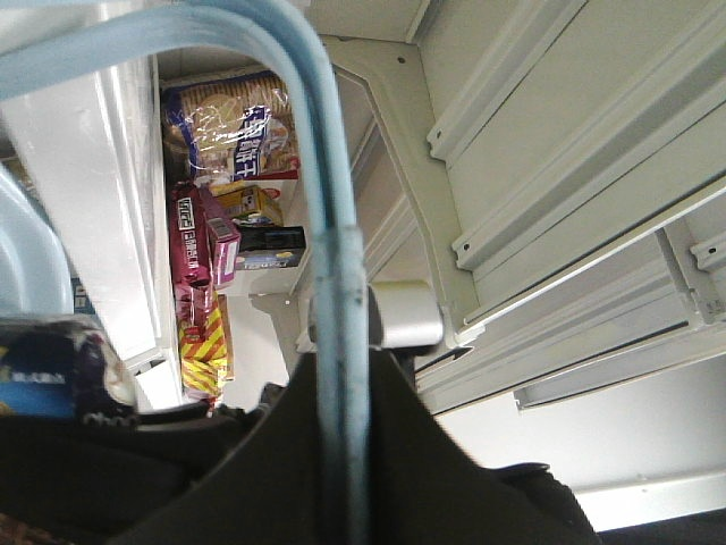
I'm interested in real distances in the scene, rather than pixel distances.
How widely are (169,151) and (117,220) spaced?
408 millimetres

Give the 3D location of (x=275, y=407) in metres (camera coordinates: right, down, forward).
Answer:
(-0.012, 0.025, 0.089)

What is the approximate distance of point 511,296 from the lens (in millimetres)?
447

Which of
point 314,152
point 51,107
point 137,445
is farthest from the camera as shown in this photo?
point 137,445

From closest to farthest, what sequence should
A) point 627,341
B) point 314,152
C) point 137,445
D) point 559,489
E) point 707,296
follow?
point 314,152 < point 137,445 < point 559,489 < point 707,296 < point 627,341

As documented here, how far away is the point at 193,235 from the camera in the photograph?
64.8cm

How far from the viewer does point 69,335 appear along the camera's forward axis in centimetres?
19.1

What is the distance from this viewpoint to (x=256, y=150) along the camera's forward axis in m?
0.638

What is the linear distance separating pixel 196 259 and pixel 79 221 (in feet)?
1.447

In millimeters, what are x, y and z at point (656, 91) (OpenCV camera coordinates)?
(164, -86, 300)

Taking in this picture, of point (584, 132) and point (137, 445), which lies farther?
point (584, 132)

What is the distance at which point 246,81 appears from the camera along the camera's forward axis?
0.619 metres

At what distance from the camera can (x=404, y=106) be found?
22.97 inches

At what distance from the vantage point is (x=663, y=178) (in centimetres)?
31.4

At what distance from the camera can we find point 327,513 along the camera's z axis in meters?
0.076

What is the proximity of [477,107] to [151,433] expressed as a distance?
387mm

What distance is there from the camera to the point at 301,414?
8.7cm

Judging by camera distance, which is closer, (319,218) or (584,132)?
(319,218)

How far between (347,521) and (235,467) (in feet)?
0.069

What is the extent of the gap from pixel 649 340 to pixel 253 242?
22.19 inches

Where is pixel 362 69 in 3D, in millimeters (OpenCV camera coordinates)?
(14, -193, 594)

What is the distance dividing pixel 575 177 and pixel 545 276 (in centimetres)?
7.3

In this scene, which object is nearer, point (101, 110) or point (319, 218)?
point (319, 218)
